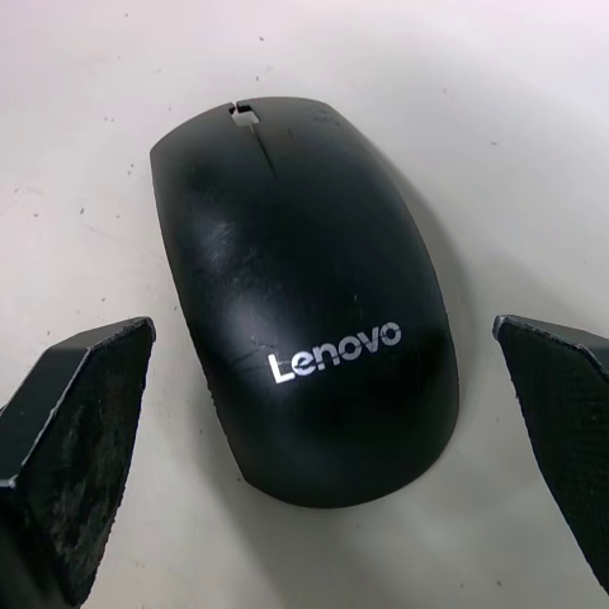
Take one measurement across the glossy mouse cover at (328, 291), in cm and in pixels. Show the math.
Physical size ≈ 5.5 cm
Edges: (193, 337), (429, 258)
Apparent size = √((429 − 193)² + (337 − 258)²) = 249 px
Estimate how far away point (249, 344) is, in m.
0.096
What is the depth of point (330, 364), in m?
0.094
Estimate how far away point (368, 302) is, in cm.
9.8
